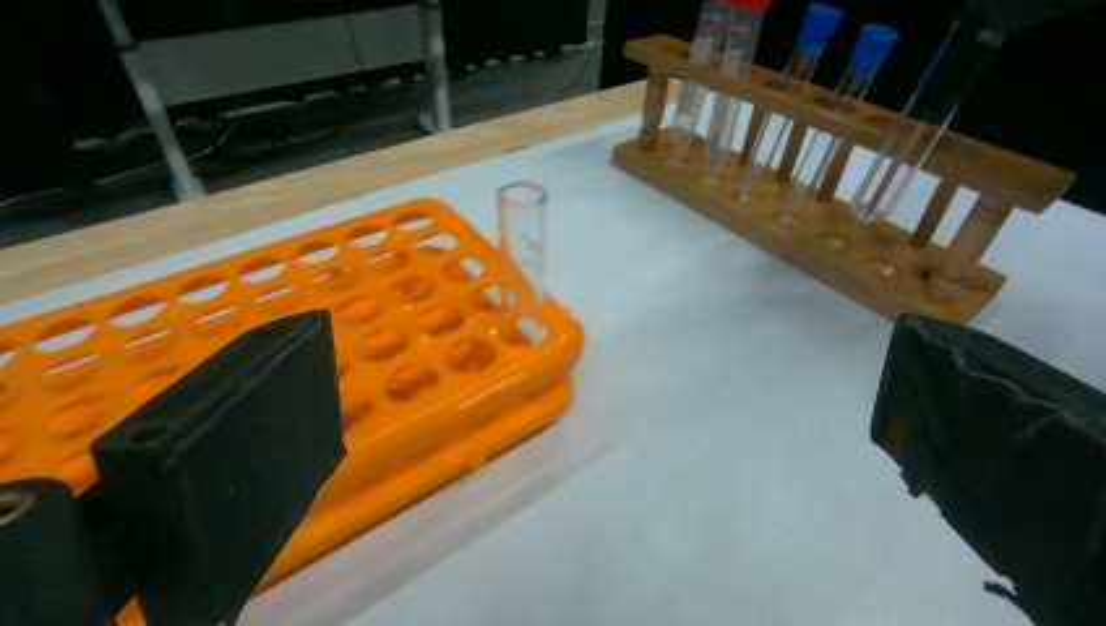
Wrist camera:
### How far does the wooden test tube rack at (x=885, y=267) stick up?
Approximately 8.5 cm

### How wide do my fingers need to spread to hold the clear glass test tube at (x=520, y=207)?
Approximately 1.4 cm

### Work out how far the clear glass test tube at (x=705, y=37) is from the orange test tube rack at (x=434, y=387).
Approximately 26.5 cm

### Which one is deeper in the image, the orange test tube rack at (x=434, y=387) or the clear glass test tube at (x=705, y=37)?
The clear glass test tube

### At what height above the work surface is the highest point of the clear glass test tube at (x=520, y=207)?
Approximately 10.1 cm

